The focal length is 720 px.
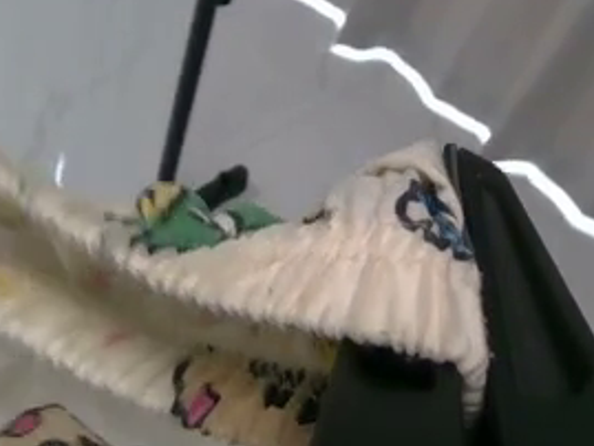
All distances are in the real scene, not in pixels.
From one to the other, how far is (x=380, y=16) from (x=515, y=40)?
31.2cm

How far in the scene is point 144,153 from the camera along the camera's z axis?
125.1 cm

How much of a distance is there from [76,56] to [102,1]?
175 mm

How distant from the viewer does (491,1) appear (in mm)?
1400

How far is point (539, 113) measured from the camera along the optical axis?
1.43 m

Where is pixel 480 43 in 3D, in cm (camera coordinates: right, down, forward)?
(39.0, -38.4, 146.4)

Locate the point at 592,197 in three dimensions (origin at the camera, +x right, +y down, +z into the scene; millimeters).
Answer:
(640, -55, 1475)

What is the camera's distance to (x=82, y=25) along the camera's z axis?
1.39 m

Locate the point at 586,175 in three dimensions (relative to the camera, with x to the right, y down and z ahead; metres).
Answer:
(0.621, -0.102, 1.464)

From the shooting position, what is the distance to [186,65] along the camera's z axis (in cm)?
88.2

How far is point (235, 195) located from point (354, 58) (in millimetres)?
516

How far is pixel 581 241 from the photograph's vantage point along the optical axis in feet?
4.75

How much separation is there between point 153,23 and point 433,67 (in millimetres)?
611

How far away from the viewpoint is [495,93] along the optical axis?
59.21 inches

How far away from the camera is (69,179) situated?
1.18 meters

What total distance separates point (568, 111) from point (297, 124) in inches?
22.01

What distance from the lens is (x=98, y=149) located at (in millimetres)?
1226

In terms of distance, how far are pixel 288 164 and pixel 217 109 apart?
17.4 cm
